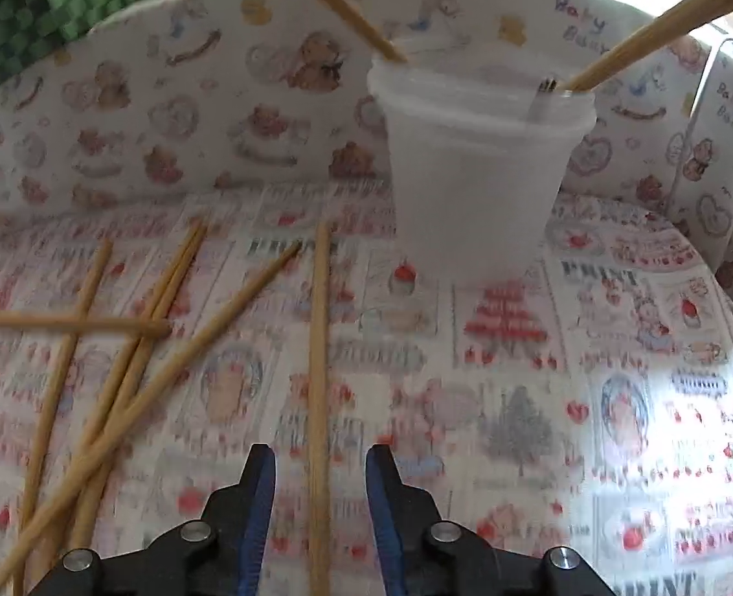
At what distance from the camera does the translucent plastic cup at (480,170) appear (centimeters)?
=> About 14.0 centimeters
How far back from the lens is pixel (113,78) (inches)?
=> About 7.3 inches
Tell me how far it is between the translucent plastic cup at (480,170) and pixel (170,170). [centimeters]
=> About 21.2 centimeters
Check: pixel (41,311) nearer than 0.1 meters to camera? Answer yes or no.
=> No
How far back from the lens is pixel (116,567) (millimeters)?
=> About 56 millimeters
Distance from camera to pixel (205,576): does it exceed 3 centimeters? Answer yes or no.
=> Yes
